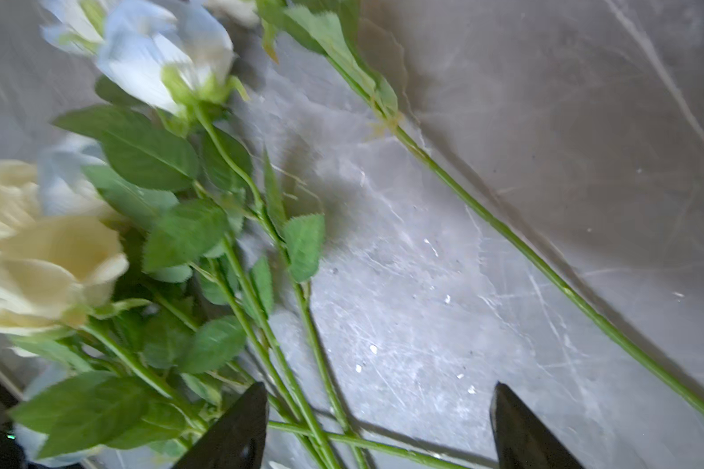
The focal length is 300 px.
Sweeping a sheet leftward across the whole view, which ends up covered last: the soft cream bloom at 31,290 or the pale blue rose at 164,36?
The soft cream bloom.
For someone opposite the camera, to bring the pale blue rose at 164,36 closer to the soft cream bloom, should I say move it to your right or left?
Right.
